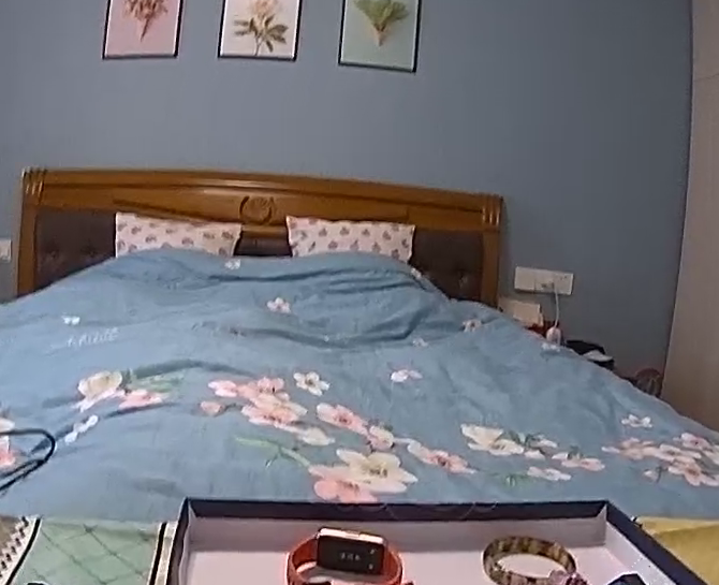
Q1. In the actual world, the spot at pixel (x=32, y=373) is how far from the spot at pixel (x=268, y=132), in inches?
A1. 62.9 inches.

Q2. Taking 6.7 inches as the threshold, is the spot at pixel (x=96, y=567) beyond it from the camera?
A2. Yes.

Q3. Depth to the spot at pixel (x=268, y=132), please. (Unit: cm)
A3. 242.5 centimeters.

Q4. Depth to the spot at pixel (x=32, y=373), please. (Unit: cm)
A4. 101.9 centimeters.

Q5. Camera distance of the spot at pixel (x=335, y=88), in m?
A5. 2.436 meters.

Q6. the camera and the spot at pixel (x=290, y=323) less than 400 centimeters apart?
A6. Yes.

